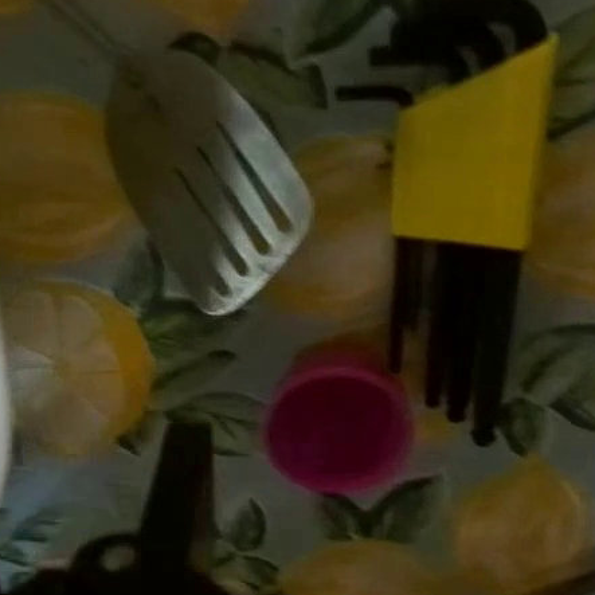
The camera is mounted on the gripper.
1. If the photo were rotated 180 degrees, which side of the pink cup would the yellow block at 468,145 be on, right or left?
left
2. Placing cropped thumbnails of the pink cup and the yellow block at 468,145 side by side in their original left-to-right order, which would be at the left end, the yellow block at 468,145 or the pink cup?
the pink cup
